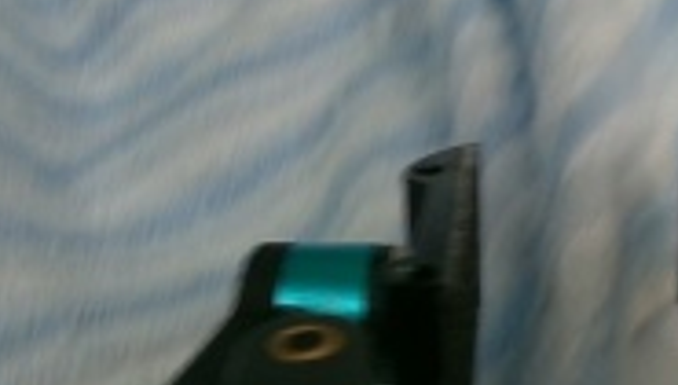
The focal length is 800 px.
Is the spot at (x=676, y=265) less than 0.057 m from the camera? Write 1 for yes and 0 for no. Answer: 0
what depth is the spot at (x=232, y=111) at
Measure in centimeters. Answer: 14.1 cm
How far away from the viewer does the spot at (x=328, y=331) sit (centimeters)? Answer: 7.1 cm
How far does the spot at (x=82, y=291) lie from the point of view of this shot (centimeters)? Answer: 12.2 cm
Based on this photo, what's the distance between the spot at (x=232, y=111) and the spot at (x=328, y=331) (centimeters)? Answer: 7.6 cm
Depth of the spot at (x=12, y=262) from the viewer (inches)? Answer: 5.0 in
